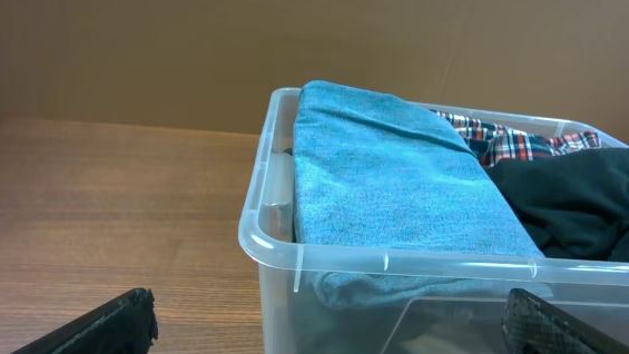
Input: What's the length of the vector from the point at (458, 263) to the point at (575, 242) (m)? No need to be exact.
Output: Best guess: 0.14 meters.
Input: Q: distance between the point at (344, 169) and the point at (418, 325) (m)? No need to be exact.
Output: I'd say 0.14 meters.
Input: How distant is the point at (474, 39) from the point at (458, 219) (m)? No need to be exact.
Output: Looks like 0.42 meters.
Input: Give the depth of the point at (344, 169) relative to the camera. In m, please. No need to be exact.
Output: Roughly 0.30 meters from the viewpoint.
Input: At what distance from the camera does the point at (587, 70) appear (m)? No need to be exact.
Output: Estimated at 0.60 meters.
